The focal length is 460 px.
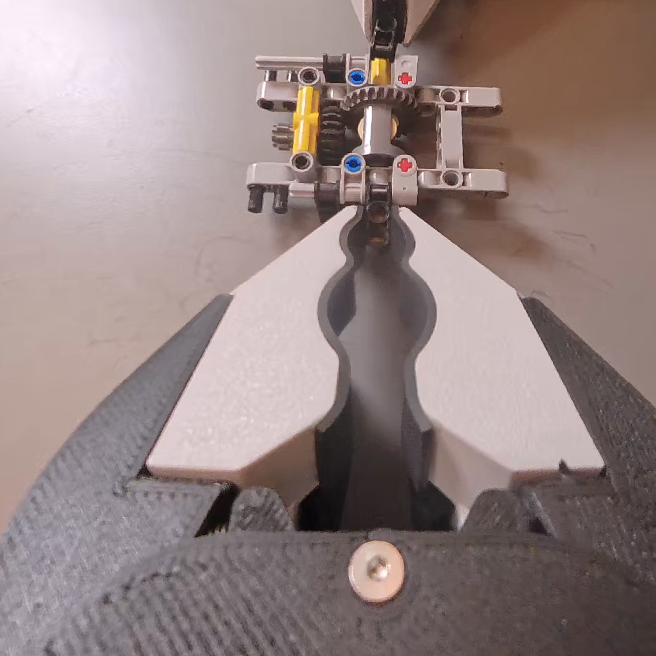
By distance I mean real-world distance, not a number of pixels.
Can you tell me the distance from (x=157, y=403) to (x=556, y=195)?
15.2 cm

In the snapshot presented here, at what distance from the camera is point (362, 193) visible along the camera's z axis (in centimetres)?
13.9

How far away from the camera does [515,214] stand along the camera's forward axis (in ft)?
0.526

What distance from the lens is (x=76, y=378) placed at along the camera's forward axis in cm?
15.4

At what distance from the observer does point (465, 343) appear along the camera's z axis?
0.084 metres

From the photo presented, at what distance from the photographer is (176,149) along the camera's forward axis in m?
0.168

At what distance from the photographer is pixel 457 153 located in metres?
0.144

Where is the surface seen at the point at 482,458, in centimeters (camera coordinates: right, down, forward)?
(2.2, 1.8, 6.7)

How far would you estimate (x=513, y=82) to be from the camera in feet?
0.562

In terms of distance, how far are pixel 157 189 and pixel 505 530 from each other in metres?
0.153

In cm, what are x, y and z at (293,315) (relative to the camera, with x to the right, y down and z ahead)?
(-0.6, -0.3, 9.3)

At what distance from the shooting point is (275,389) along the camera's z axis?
8.0 centimetres

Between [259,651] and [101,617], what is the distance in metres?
0.017

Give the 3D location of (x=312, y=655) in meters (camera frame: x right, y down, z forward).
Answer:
(-0.001, 0.030, 0.050)

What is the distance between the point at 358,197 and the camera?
140 millimetres

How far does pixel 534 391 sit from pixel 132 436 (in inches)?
2.45
